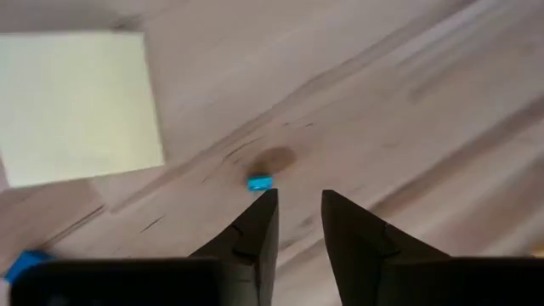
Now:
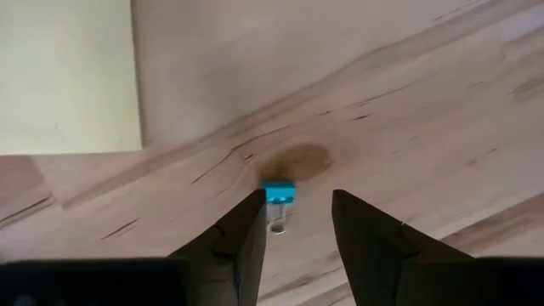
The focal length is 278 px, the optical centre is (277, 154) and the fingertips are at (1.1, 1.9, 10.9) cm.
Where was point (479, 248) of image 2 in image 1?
[397, 210]
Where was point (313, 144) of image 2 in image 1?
[280, 147]
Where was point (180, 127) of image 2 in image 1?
[188, 146]
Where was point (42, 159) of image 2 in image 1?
[95, 179]
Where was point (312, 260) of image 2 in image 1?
[292, 227]
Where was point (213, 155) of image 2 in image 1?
[212, 163]
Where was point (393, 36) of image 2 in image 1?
[323, 69]
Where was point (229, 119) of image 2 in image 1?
[220, 137]
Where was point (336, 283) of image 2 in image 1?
[309, 243]
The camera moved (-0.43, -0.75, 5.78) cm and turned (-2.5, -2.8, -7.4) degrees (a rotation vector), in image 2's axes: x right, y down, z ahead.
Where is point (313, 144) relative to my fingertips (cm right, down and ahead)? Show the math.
In image 1: (280, 147)
Lens distortion: small
With the camera's turn undone = (280, 147) rotated by (2.5, 2.8, 7.4) degrees = (295, 136)
Shift in x = 295 - 313 = -18 px
Pixels from centre = 295 - 277 = 18 px
Depth = (focal length * move right - pixels from centre * move ahead) / shift = (278 * (-0.43) - 18 * 5.78) / (-18) = (-119.54 - 104.04) / (-18) = -223.58 / (-18) = 12.4 cm
Right of the camera = (x - centre x) * depth / focal length = (313 - 277) * 12.4 / 278 = 1.6 cm
Down from the camera = (y - centre y) * depth / focal length = (144 - 154) * 12.4 / 278 = -0.4 cm
From the fingertips = (right, down, depth) - fingertips = (1.6, -0.4, 12.4) - (1.1, 1.9, 10.9) = (0.5, -2.3, 1.5) cm
Is that point where the fingertips would close? no
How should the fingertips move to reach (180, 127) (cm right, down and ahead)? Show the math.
In image 1: (188, 146)
Lens distortion: small
With the camera's turn undone = (188, 146) rotated by (2.5, 2.8, 7.4) degrees = (205, 124)
Shift in x = 205 - 180 = 25 px
Pixels from centre = 205 - 277 = -72 px
Depth = (focal length * move right - pixels from centre * move ahead) / shift = (278 * (-0.43) - (-72) * 5.78) / 25 = (-119.54 - (-416.16)) / 25 = 296.62 / 25 = 11.9 cm
Right of the camera = (x - centre x) * depth / focal length = (180 - 277) * 11.9 / 278 = -4.2 cm
Down from the camera = (y - centre y) * depth / focal length = (127 - 154) * 11.9 / 278 = -1.2 cm
From the fingertips = (right, down, depth) - fingertips = (-4.2, -1.2, 11.9) - (1.1, 1.9, 10.9) = (-5.3, -3.1, 1.0) cm
Is that point where the fingertips would close? no
